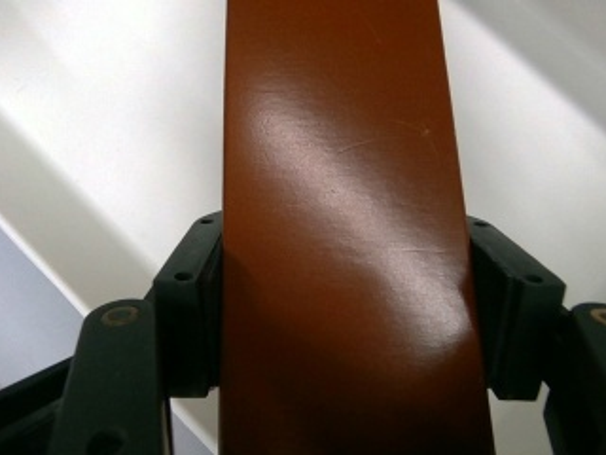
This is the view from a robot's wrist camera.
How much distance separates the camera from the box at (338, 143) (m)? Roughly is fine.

0.09 m.

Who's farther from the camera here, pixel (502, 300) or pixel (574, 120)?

Pixel (574, 120).

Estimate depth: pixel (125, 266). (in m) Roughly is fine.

0.16 m.

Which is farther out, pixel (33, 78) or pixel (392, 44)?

Pixel (33, 78).

